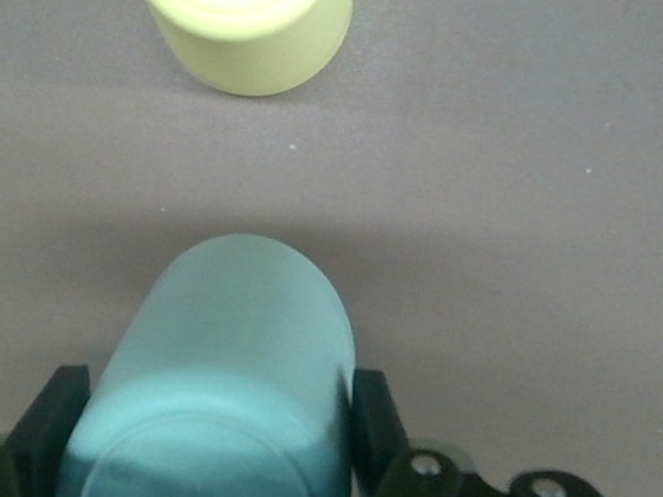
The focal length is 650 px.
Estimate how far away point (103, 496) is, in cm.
12.0
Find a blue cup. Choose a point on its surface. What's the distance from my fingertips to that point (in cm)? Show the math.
Where the fingertips would meet: at (225, 402), depth ≈ 16.4 cm
Blue cup: at (205, 457), depth ≈ 11.9 cm
Forward = object depth - fingertip depth = 11.9 - 16.4 = -4.5 cm
Right of the fingertips ≈ -0.1 cm
Down from the fingertips ≈ -0.6 cm
Distance = sqrt(forward^2 + right^2 + down^2) = sqrt((-4.5)^2 + (-0.1)^2 + (-0.6)^2) = 4.5 cm
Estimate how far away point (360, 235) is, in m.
0.25
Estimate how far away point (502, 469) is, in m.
0.25
